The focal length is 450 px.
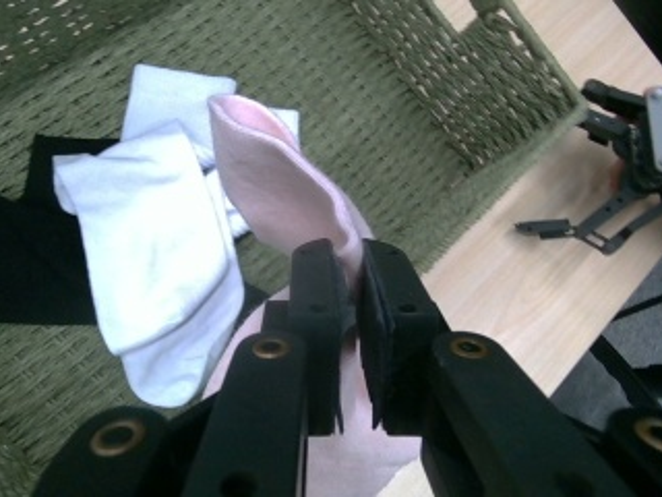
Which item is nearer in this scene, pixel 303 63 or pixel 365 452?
pixel 365 452

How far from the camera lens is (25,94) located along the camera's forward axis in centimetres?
28.0

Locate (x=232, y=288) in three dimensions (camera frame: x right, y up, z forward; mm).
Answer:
(-63, -26, 286)

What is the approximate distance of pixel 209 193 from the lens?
28.2 cm

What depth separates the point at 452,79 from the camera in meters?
0.33

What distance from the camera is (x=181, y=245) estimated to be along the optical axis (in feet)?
0.89

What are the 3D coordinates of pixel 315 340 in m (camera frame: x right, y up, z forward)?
(-0.003, -0.015, 0.074)

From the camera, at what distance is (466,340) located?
0.07 meters

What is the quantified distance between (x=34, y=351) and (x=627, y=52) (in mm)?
571

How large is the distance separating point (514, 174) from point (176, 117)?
21.4cm

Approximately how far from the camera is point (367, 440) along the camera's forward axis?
0.339 feet

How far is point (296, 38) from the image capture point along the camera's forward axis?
0.35 metres

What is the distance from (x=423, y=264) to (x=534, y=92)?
0.15m

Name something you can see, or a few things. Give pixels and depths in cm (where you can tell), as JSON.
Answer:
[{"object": "white socks", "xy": [158, 249], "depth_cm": 26.5}, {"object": "pink sock", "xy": [278, 170]}]

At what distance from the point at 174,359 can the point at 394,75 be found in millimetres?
272

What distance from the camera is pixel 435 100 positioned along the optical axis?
35.8 centimetres

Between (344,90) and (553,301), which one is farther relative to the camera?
(553,301)

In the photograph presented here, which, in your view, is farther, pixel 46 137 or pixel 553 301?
pixel 553 301
